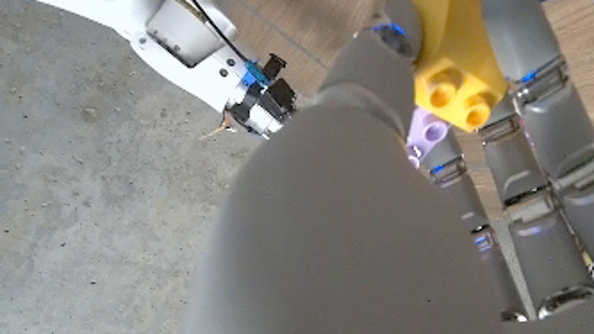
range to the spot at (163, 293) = 90 cm
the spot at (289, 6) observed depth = 61 cm
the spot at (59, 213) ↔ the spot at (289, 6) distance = 57 cm
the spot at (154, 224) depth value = 90 cm
